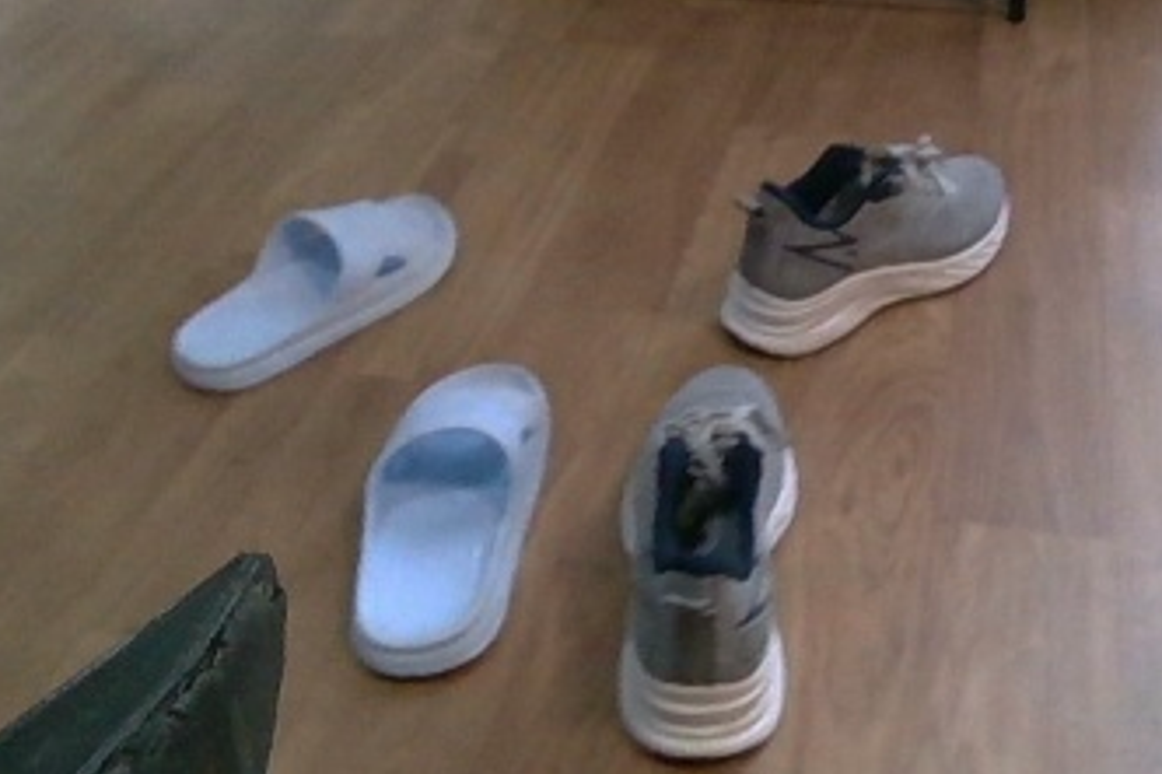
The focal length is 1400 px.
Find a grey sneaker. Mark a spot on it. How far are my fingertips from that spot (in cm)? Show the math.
Where the fingertips would meet: at (859, 607), depth ≈ 10.0 cm
Grey sneaker: at (876, 225), depth ≈ 97.8 cm
Ahead = object depth - fingertip depth = 97.8 - 10.0 = 87.8 cm
Right of the fingertips ≈ 8.0 cm
Down from the fingertips ≈ -7.0 cm
Total distance = sqrt(ahead^2 + right^2 + down^2) = sqrt(87.8^2 + 8.0^2 + (-7.0)^2) = 88.4 cm
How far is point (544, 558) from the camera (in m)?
0.803
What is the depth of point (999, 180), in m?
1.086
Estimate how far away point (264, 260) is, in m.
0.999
